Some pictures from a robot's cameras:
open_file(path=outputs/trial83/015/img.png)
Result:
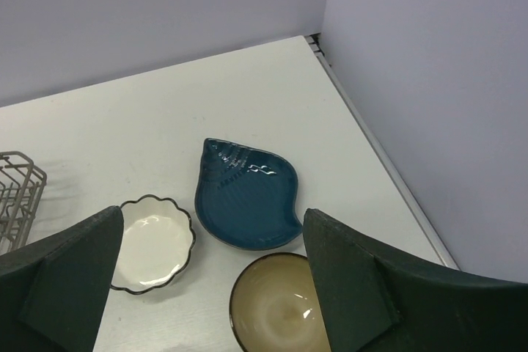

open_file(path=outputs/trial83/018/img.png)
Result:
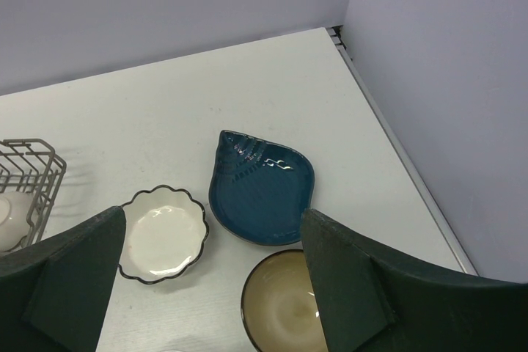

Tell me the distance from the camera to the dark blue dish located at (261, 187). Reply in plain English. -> Somewhere near 48.2 cm.
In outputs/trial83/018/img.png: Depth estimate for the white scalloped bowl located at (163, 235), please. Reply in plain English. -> That's 47.1 cm.
